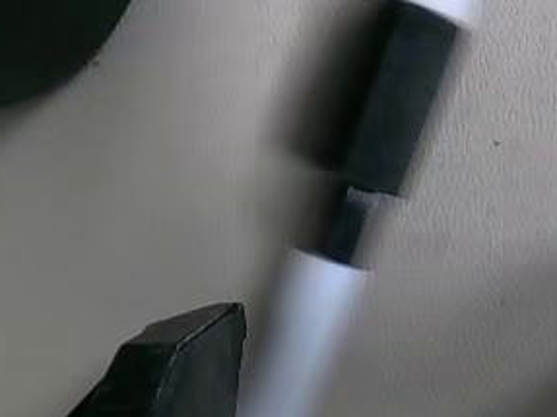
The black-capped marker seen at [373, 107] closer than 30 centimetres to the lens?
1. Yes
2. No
1. Yes
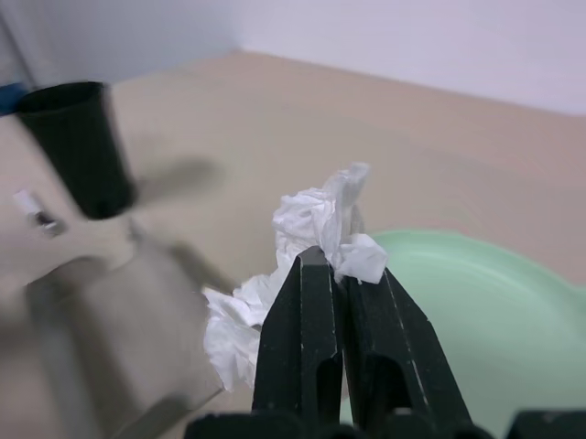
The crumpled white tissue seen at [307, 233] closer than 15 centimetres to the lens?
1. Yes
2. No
1. Yes
